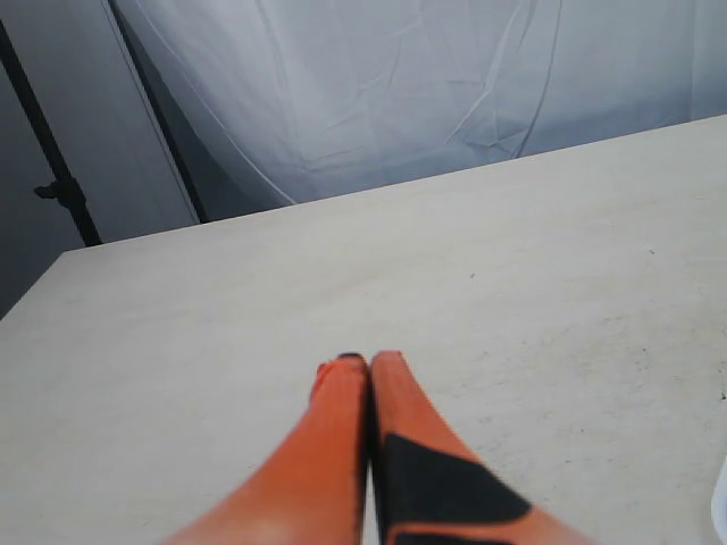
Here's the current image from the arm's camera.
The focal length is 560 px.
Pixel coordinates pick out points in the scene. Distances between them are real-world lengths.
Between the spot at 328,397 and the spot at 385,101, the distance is 687 mm.
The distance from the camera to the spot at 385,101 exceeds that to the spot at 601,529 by 458 mm.
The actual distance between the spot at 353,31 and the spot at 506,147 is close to 259 mm.
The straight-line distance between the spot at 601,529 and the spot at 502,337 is 156 mm.
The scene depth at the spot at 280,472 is 74 mm.
